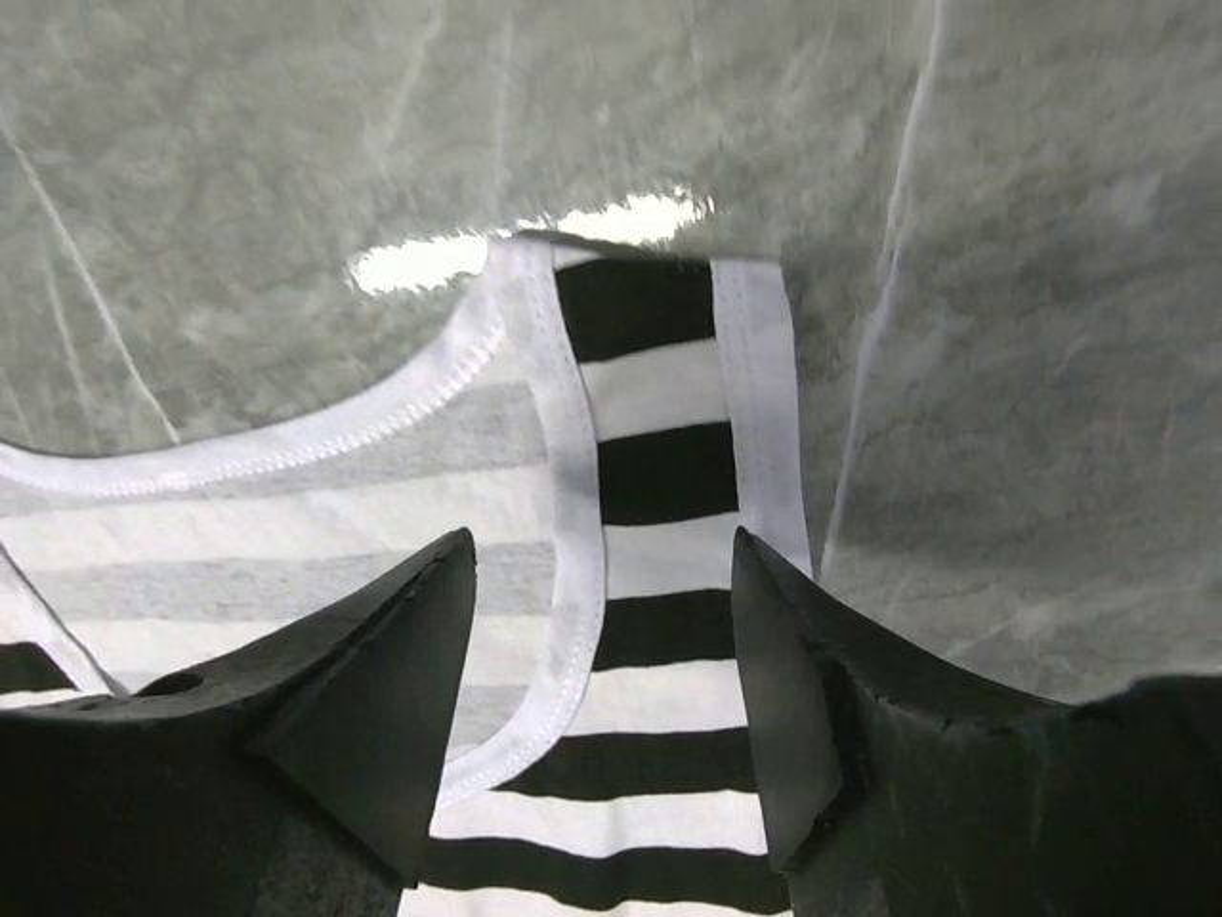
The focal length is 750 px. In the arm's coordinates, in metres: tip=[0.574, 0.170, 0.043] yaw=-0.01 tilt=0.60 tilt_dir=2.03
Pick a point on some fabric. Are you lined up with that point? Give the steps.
Fabric: pixel (621, 425)
Spot straight below the gripper: (625, 514)
Offset right in the image: about 0.000 m
Offset up in the image: about 0.020 m
Image right, in the arm's axes = (cos(yaw), sin(yaw)) = (cos(-0.01), sin(-0.01)) = (1.000, -0.010)
Image up, in the arm's axes = (-sin(yaw), cos(yaw)) = (0.010, 1.000)
Move = offset right * image right + offset up * image up = 0.000 * (1.000, -0.010) + 0.020 * (0.010, 1.000) = (0.000, 0.020) m
New position = tip + move = (0.574, 0.170) + (0.000, 0.020) = (0.574, 0.190) m
Distance to move = sqrt(0.000^2 + 0.020^2) = 0.02000 m
Lined up (within 0.02 m)? 0.02000 >= 0.02, so no
